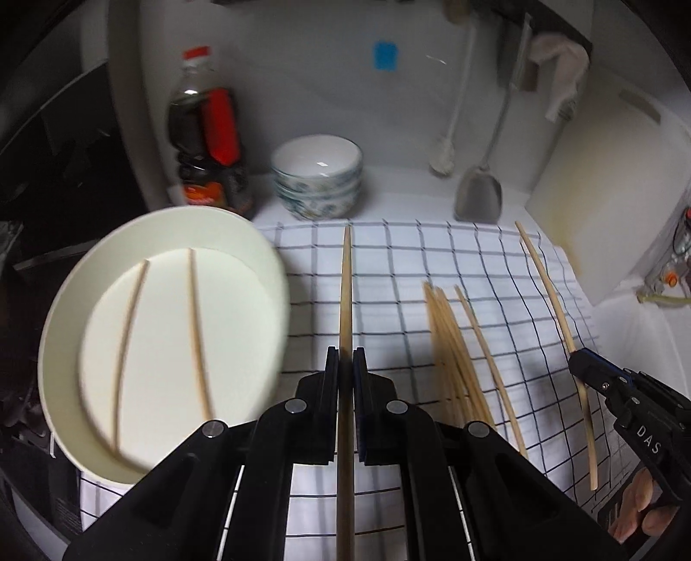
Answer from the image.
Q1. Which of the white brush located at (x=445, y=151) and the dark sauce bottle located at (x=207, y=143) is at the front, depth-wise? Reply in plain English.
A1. That's the dark sauce bottle.

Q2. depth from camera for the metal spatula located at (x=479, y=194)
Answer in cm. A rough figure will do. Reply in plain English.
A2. The depth is 36 cm.

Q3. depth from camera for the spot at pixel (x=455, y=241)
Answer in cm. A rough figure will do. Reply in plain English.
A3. About 35 cm from the camera.

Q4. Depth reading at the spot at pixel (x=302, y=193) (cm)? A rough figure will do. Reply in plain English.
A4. 31 cm or so.

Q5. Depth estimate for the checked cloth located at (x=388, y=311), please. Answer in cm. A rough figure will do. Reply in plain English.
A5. Roughly 29 cm.

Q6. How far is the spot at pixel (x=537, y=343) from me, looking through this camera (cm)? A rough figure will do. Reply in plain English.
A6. 28 cm.

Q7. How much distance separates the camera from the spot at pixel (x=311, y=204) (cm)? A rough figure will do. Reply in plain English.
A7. Its depth is about 32 cm.

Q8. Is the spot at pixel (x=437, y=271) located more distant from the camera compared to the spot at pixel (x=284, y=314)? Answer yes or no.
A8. Yes.

